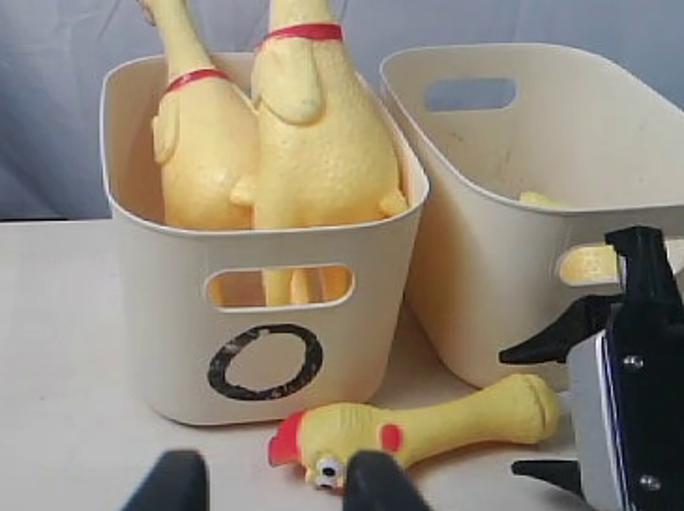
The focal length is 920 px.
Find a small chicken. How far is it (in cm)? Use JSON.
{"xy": [516, 412], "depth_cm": 52.6}
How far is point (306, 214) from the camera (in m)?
0.518
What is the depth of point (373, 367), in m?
0.547
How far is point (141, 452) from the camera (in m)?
0.528
